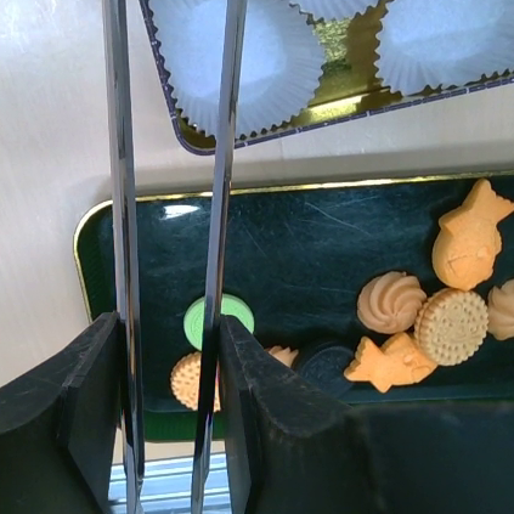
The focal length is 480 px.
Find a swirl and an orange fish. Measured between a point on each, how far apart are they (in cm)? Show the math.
Swirl: pixel (393, 299), depth ≈ 28.2 cm
Orange fish: pixel (468, 244), depth ≈ 26.1 cm
Offset in the image plane ≈ 4.5 cm
Depth offset = 28.2 − 26.1 = 2.1 cm
Distance = √(offset in the image plane² + depth offset²) = √(4.5² + 2.1²) = 5.0 cm
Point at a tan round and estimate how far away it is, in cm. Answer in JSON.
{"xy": [451, 323], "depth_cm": 28.1}
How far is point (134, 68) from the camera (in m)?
0.241
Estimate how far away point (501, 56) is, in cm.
20.2
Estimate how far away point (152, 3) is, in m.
0.202
